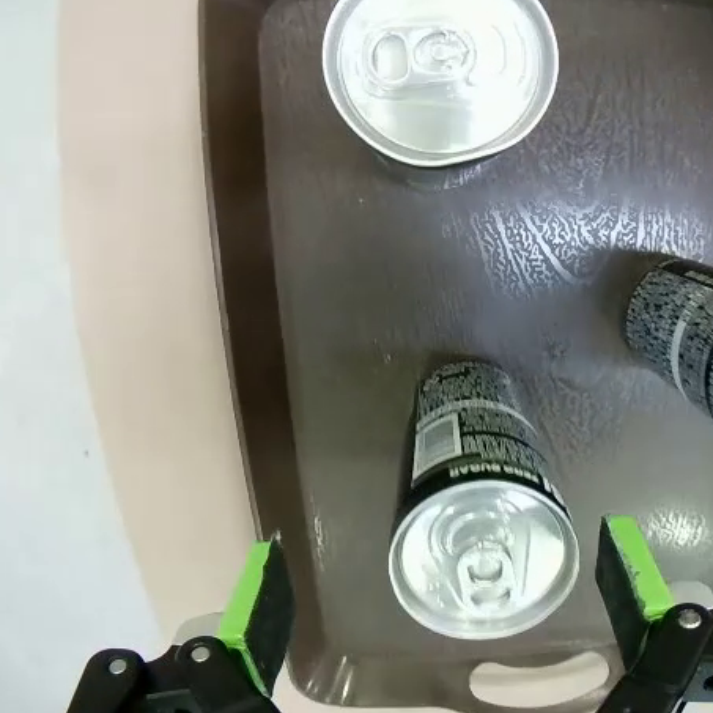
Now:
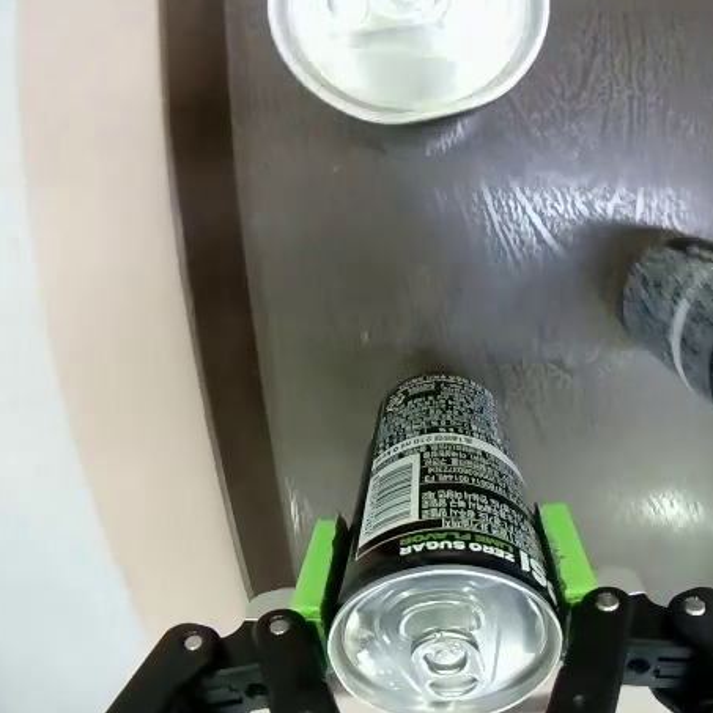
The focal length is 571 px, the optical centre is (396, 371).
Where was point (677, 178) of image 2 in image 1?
[675, 206]
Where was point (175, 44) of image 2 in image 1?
[211, 82]
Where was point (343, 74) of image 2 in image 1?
[384, 123]
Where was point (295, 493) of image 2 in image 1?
[318, 511]
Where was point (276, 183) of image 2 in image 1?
[304, 213]
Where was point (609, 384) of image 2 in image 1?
[614, 401]
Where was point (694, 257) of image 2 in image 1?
[690, 280]
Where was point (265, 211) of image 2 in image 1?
[294, 239]
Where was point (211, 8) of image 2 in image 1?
[244, 48]
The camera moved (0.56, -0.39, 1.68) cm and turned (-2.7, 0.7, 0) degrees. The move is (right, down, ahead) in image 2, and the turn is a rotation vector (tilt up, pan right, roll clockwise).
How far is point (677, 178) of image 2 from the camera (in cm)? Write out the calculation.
In image 1: (675, 206)
Lens distortion: too large to triangulate
Depth by eye: about 20.7 cm
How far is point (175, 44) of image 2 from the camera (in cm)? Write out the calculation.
In image 1: (211, 82)
Lens distortion: too large to triangulate
Depth by eye: about 17.6 cm
